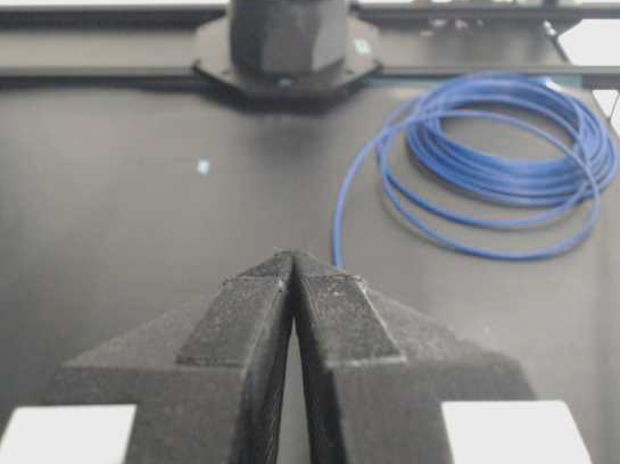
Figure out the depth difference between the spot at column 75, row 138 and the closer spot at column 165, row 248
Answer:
Estimated 14.1 centimeters.
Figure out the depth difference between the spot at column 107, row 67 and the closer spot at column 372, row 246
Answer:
Estimated 21.4 centimeters.
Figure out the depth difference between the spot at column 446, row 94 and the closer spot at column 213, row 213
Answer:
Estimated 11.4 centimeters.
